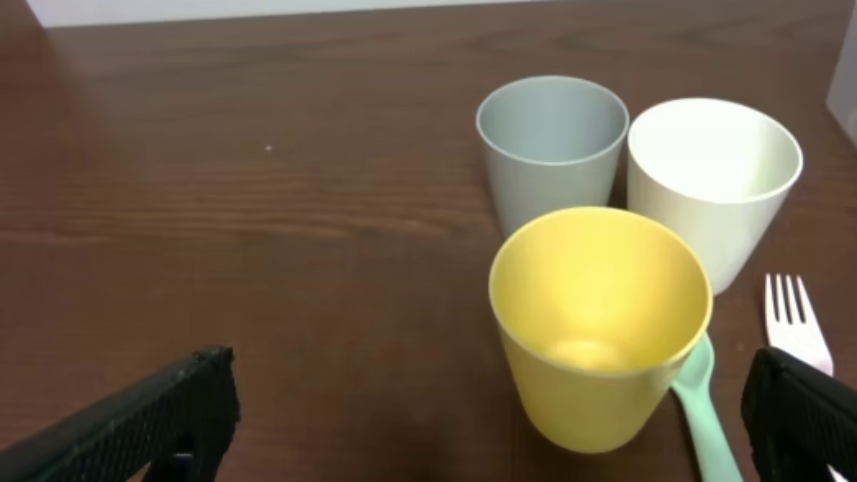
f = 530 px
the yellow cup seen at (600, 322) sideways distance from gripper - right 56 mm
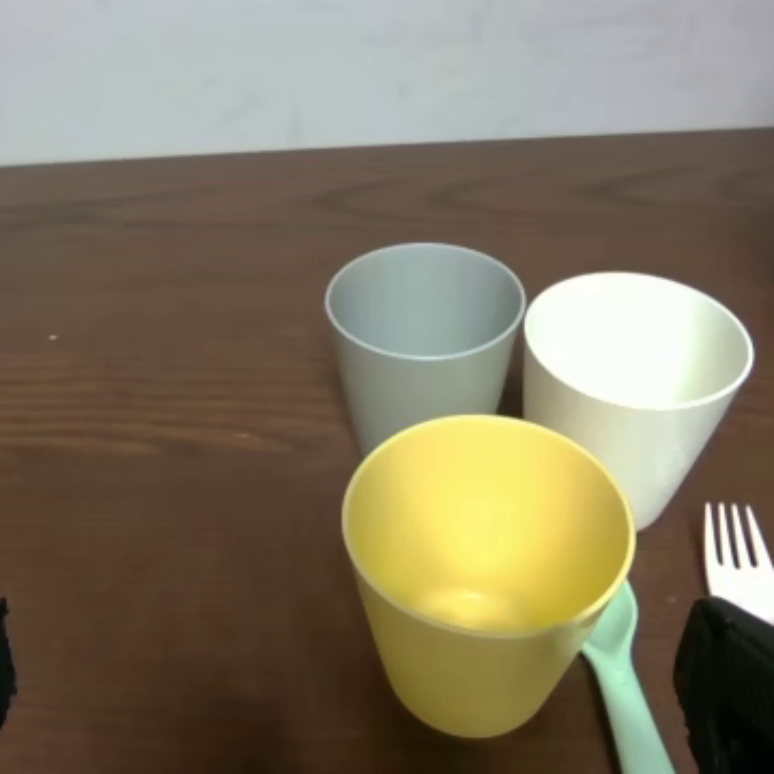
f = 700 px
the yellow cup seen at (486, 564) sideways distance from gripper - right 55 mm
